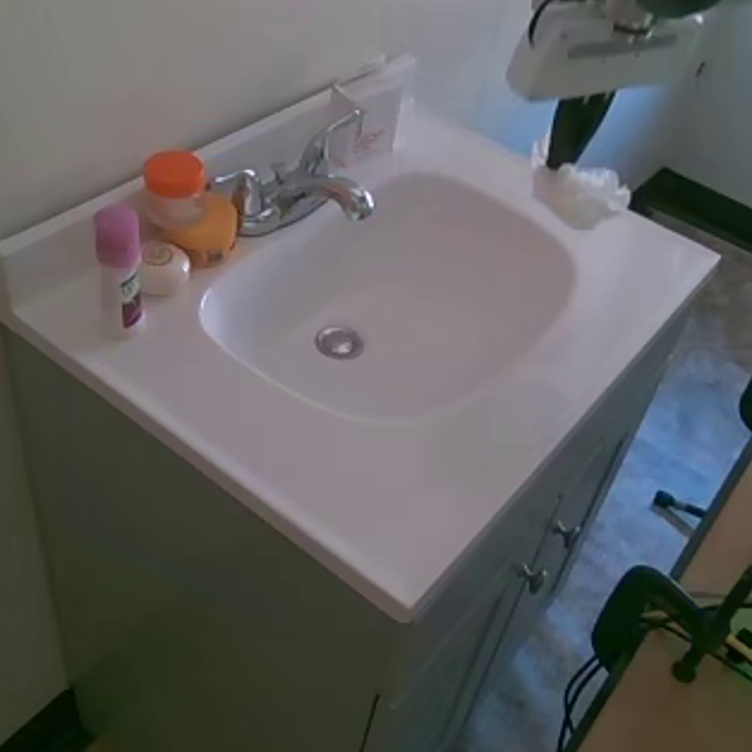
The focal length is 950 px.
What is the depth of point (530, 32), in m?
0.782
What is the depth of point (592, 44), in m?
0.812
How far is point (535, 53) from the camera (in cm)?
79.0
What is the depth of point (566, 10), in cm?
78.3
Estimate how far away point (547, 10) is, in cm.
77.2
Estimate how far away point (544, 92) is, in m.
0.817
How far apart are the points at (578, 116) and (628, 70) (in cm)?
5.8
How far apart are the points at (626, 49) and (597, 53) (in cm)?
3.7
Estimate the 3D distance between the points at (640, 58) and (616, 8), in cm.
8.5
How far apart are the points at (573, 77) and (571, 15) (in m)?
0.060
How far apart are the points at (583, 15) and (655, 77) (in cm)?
13.8
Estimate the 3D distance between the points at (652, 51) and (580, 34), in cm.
10.5
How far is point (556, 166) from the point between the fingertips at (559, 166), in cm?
1.1
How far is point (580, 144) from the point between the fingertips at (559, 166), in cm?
3.4
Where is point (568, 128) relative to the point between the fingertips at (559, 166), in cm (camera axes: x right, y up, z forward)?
0.0, 2.7, -4.7
